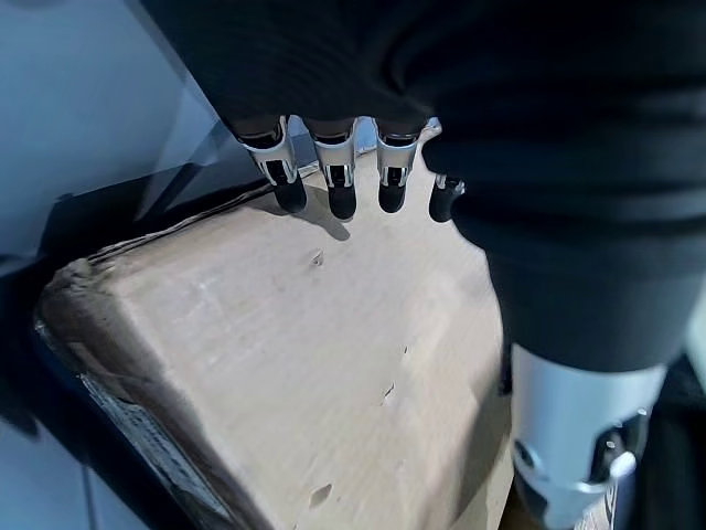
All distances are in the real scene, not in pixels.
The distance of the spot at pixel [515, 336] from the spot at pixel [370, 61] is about 2 inches.
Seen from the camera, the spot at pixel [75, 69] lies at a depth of 4 inches.
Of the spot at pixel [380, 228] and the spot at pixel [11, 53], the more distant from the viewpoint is the spot at pixel [380, 228].
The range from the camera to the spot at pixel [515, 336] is 3 inches.
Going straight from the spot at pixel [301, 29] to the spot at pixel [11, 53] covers 4 inches.
